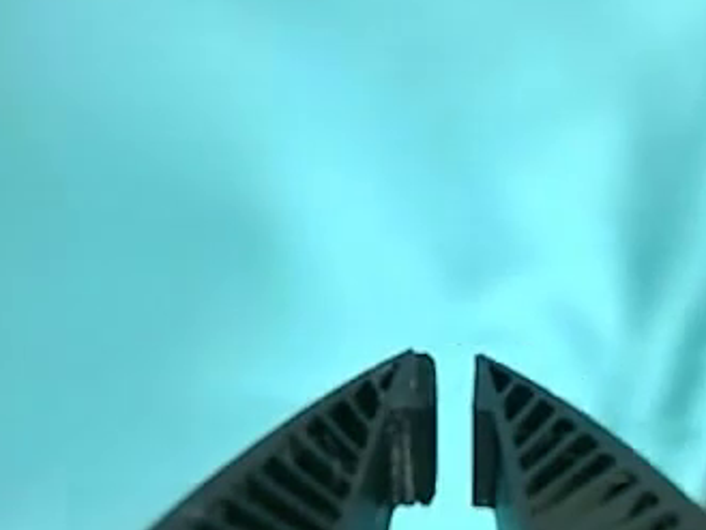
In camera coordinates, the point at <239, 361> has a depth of 9.1 in.
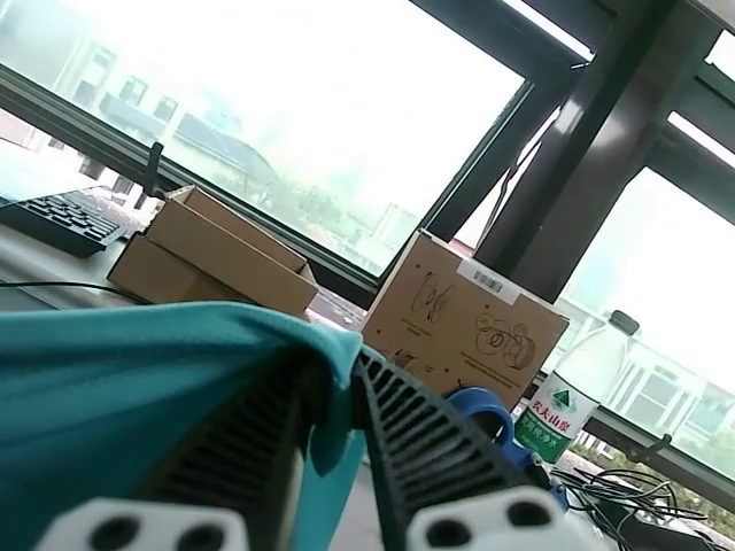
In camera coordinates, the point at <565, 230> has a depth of 27.7 in.
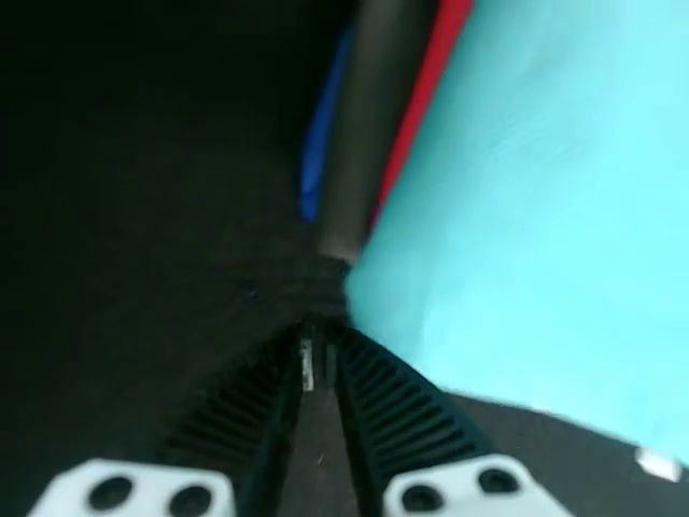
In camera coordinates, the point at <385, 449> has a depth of 3.4 in.
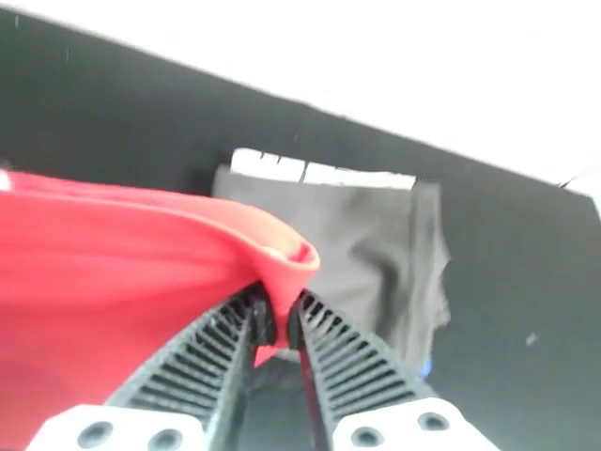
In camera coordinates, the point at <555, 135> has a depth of 19.5 in.
